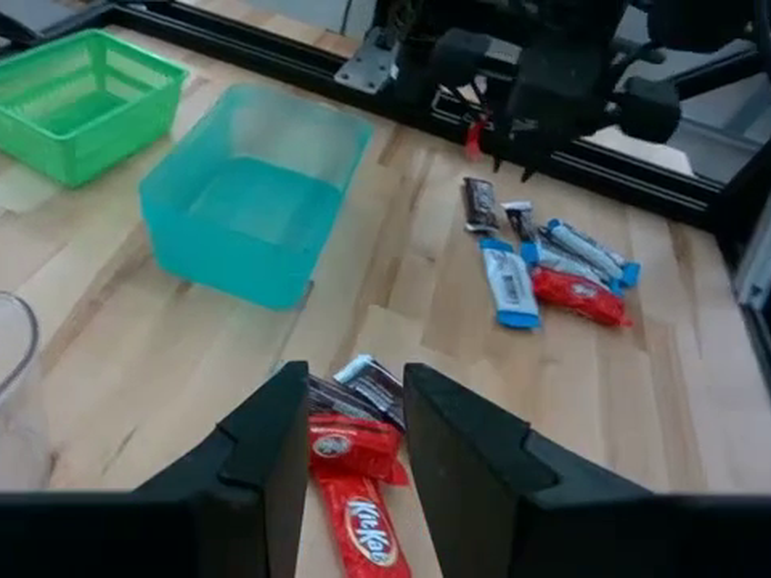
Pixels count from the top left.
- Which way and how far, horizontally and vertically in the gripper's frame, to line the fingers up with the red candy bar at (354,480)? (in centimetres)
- right 1.2 cm, down 13.6 cm
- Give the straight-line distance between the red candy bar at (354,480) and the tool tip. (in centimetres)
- 19.0 cm
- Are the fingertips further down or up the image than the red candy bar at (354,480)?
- up
